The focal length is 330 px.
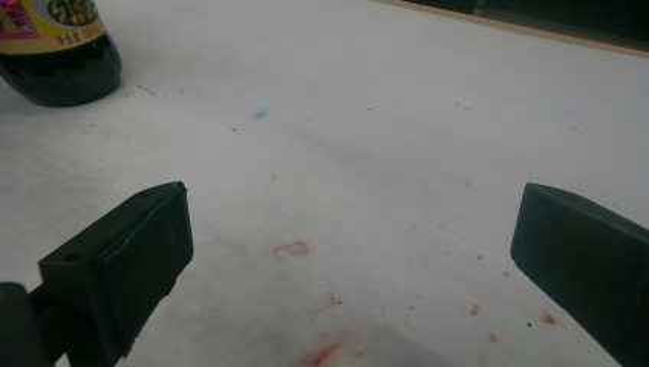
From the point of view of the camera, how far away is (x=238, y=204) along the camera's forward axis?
160 millimetres

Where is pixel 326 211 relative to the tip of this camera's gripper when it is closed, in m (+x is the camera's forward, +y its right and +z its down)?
(0.047, -0.007, 0.007)

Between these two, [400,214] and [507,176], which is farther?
[507,176]

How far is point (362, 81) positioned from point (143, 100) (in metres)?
0.154

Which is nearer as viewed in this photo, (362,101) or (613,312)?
(613,312)

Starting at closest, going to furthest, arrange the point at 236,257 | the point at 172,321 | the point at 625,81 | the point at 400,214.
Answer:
the point at 172,321
the point at 236,257
the point at 400,214
the point at 625,81

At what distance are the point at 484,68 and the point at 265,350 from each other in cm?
28.0

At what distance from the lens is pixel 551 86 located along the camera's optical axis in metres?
0.267

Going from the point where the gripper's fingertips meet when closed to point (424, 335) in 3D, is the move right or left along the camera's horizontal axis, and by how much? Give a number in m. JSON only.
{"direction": "right", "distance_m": 0.028}

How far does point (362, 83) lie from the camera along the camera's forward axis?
0.821 feet

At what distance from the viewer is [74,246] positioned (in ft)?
0.186

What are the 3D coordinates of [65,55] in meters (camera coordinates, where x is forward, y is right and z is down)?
(0.197, -0.154, -0.076)

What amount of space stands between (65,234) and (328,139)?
0.137 m

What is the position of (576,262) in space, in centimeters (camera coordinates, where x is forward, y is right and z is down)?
(7.3, 5.6, 1.8)

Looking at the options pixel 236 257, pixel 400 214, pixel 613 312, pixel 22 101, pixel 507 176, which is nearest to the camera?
pixel 613 312

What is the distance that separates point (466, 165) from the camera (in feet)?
0.621

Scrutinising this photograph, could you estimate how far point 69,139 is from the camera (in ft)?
0.616

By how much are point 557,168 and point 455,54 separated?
15.4cm

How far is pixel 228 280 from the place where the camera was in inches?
5.20

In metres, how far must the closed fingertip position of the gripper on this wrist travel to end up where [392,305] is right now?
0.047

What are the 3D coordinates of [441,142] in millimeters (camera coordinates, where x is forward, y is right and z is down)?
(203, 72, -25)

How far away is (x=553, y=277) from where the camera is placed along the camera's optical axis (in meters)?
0.079

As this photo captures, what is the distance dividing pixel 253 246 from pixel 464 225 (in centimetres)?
9.9

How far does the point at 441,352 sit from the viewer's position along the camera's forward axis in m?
0.117

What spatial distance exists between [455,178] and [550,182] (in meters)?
0.054

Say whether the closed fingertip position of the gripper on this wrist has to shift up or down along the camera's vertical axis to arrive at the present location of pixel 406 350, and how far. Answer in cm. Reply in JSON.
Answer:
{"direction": "down", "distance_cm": 5.3}
